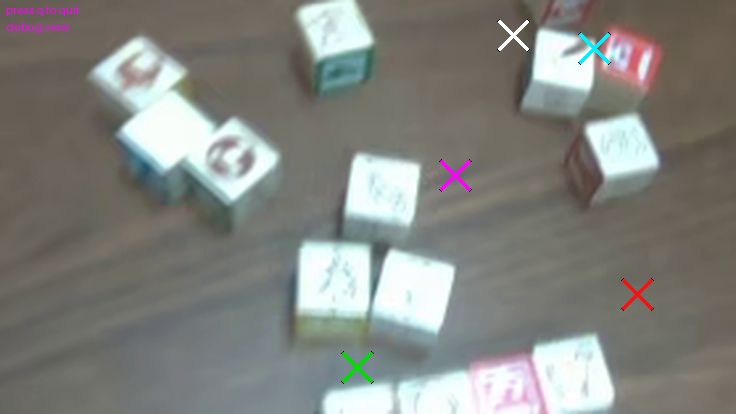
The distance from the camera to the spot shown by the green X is 37.5 cm.
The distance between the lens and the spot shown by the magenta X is 42.7 cm.
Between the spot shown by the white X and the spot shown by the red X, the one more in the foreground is the spot shown by the red X.
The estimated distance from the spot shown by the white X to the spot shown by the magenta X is 9.6 cm.
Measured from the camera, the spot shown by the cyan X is 47.4 cm away.
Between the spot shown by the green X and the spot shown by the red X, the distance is 14.1 cm.
